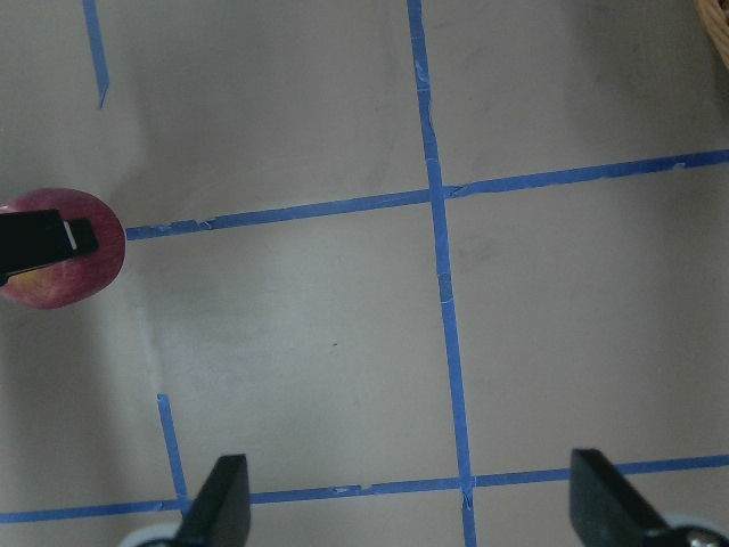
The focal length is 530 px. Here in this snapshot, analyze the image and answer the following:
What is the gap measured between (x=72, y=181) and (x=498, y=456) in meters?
0.408

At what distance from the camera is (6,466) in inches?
18.49

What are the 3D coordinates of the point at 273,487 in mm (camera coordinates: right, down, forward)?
(-80, 183, 454)

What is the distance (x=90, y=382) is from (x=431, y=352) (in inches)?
11.35

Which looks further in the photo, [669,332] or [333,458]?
[333,458]

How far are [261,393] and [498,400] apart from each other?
19.4 cm

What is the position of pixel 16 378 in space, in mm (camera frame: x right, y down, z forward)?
(-301, 91, 454)

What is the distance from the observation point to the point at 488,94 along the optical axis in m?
0.387

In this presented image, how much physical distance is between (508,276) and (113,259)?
0.930 feet

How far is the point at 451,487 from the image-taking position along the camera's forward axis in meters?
0.442

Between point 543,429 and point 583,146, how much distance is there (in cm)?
22.3

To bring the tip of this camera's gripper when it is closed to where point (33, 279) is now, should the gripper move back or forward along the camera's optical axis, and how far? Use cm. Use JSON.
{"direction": "forward", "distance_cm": 15.6}

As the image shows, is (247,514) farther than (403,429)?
No

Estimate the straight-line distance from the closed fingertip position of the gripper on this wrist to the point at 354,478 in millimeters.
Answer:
310

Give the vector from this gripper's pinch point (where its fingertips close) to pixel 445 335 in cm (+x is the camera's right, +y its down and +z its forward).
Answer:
(5.1, -0.8, 26.0)

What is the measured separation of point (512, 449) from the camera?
1.419 feet

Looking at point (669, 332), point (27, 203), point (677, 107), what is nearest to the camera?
point (27, 203)

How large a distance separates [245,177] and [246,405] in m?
0.187

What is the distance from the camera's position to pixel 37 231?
0.283 m

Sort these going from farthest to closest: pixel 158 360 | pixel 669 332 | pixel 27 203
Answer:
pixel 158 360
pixel 669 332
pixel 27 203

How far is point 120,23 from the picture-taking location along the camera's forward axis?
0.397m

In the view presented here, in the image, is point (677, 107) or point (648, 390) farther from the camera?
point (648, 390)

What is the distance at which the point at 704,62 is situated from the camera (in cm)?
37.2

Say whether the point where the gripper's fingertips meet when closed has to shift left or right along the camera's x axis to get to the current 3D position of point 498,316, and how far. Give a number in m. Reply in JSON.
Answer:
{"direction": "right", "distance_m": 0.091}

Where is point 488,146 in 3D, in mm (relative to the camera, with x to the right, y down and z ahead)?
(90, -94, 393)

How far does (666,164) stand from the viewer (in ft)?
1.266

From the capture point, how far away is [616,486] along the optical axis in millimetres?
122
